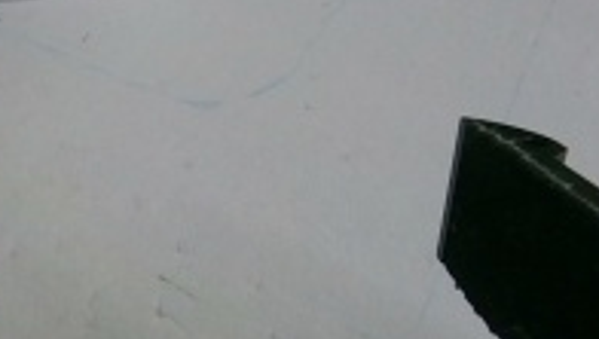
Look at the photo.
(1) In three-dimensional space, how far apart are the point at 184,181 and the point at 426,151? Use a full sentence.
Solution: The distance of the point at 184,181 from the point at 426,151 is about 0.078 metres.
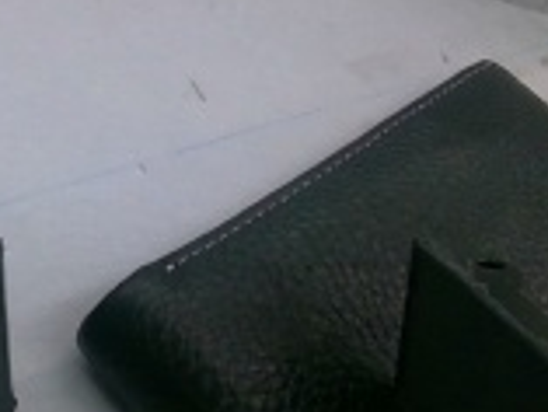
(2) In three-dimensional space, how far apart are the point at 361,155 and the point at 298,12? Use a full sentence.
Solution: The distance of the point at 361,155 from the point at 298,12 is about 0.052 metres.
